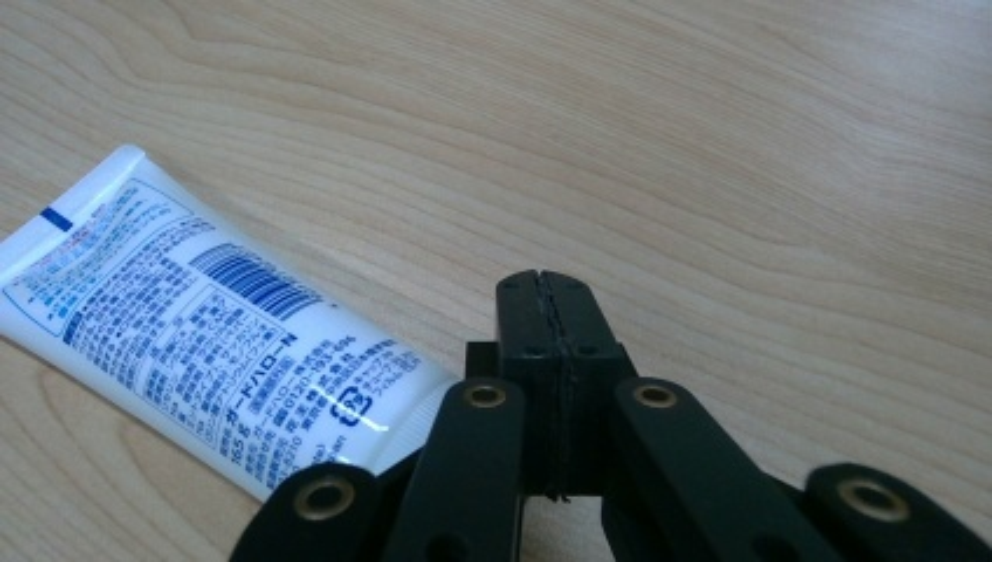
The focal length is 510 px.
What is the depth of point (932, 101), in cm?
18.2
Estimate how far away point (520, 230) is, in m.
0.153
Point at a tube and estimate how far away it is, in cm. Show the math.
Location: (150, 300)
Edges: (152, 425), (272, 260)
Apparent span = sqrt((272 - 152)^2 + (425 - 260)^2) = 204 px
Actual span ≈ 4.6 cm
Depth = focal length * actual span / apparent span = 510 * 4.6 / 204 = 11.5 cm
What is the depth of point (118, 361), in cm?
11.6
